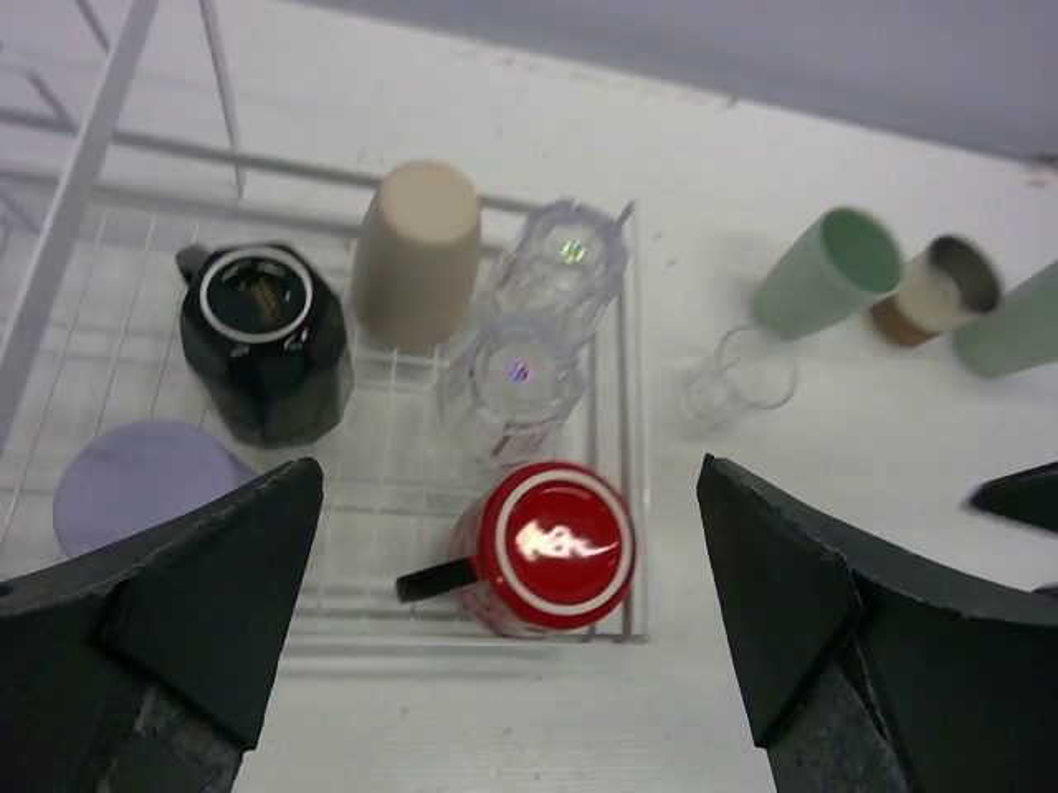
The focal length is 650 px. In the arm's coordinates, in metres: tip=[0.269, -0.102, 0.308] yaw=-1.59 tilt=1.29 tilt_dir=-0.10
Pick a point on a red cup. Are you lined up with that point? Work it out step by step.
Red cup: pixel (541, 554)
Where the gripper would land if it went straight down: (395, 631)
Offset right in the picture ≈ 0.055 m
Offset up in the picture ≈ 0.024 m
Picture right, in the arm's axes = (cos(yaw), sin(yaw)) = (cos(-1.59), sin(-1.59)) = (-0.019, -1.000)
Picture up, in the arm's axes = (-sin(yaw), cos(yaw)) = (1.000, -0.019)
Move = offset right × picture right + offset up × picture up = 0.055 × (-0.019, -1.000) + 0.024 × (1.000, -0.019) = (0.023, -0.055) m
Goal = tip + move = (0.269, -0.102) + (0.023, -0.055) = (0.292, -0.157) m
Length of the move = √(0.023² + (-0.055)²) = 0.060 m
Lined up (within 0.02 m)? 0.060 ≥ 0.02, so no
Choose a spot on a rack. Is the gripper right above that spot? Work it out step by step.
Rack: pixel (93, 364)
Where the gripper would land if it went straight down: (395, 631)
Offset right in the picture ≈ -0.201 m
Offset up in the picture ≈ 0.152 m
Picture right, in the arm's axes = (cos(yaw), sin(yaw)) = (cos(-1.59), sin(-1.59)) = (-0.019, -1.000)
Picture up, in the arm's axes = (-sin(yaw), cos(yaw)) = (1.000, -0.019)
Move = offset right × picture right + offset up × picture up = -0.201 × (-0.019, -1.000) + 0.152 × (1.000, -0.019) = (0.156, 0.198) m
Goal = tip + move = (0.269, -0.102) + (0.156, 0.198) = (0.425, 0.096) m
Length of the move = √(0.156² + 0.198²) = 0.252 m
Lined up (within 0.02 m)? 0.252 ≥ 0.02, so no
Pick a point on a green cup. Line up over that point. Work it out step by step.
Green cup: pixel (835, 281)
Where the gripper would land if it went straight down: (395, 631)
Offset right in the picture ≈ 0.280 m
Offset up in the picture ≈ 0.232 m
Picture right, in the arm's axes = (cos(yaw), sin(yaw)) = (cos(-1.59), sin(-1.59)) = (-0.019, -1.000)
Picture up, in the arm's axes = (-sin(yaw), cos(yaw)) = (1.000, -0.019)
Move = offset right × picture right + offset up × picture up = 0.280 × (-0.019, -1.000) + 0.232 × (1.000, -0.019) = (0.227, -0.284) m
Goal = tip + move = (0.269, -0.102) + (0.227, -0.284) = (0.496, -0.386) m
Length of the move = √(0.227² + (-0.284)²) = 0.364 m
Lined up already (within 0.02 m)? 0.364 ≥ 0.02, so no
